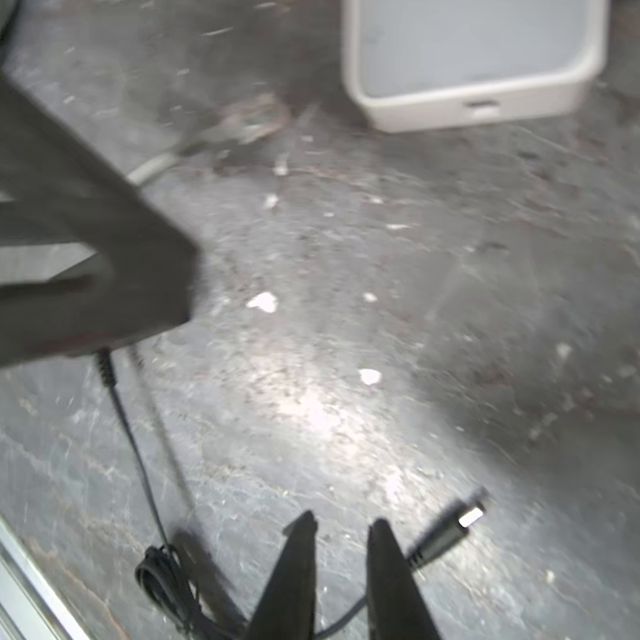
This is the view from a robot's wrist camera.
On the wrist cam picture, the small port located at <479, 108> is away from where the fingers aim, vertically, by 8 centimeters up.
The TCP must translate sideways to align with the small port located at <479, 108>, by 4 centimeters right.
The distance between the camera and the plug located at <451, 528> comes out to 14 centimeters.
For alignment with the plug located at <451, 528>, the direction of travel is right.
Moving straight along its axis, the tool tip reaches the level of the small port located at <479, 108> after 7 centimeters.
